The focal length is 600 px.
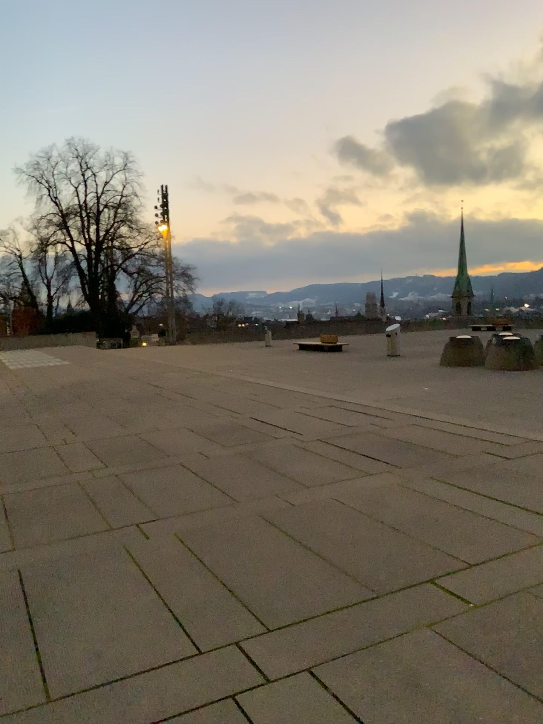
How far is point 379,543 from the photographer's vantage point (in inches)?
170

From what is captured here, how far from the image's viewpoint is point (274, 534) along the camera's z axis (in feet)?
15.1

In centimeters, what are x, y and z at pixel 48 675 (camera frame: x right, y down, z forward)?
(-108, 156, 292)

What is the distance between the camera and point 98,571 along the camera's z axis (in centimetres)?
411

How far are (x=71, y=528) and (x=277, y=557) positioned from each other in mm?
1806

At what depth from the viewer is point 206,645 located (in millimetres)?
3154

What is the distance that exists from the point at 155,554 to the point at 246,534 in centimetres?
70

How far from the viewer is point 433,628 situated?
3205 millimetres

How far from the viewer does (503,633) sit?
3123mm

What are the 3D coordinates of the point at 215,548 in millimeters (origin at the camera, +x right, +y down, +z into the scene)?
(-405, 1425, 4406)

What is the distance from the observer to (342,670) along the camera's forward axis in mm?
2875

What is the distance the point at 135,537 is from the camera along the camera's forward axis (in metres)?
4.69

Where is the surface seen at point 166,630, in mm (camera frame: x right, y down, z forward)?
(-570, 1524, 3316)

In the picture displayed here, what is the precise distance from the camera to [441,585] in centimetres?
367
